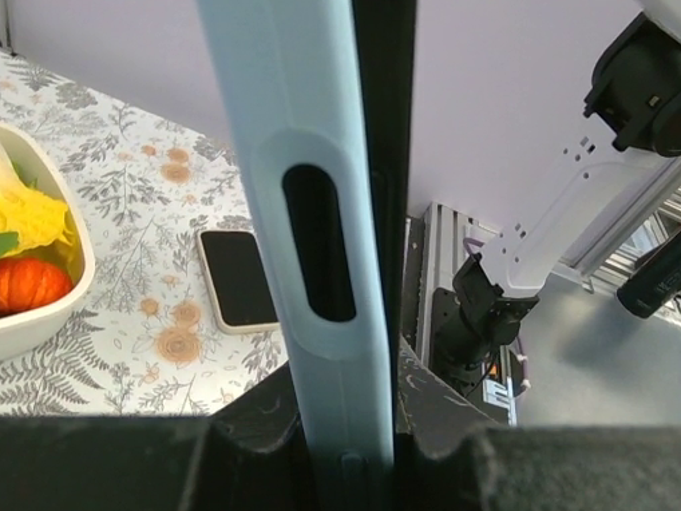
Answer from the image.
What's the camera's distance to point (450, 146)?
32.6 inches

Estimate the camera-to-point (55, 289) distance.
17.9 inches

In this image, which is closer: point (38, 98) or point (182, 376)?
point (182, 376)

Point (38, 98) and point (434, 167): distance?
23.1 inches

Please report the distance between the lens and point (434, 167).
33.8 inches

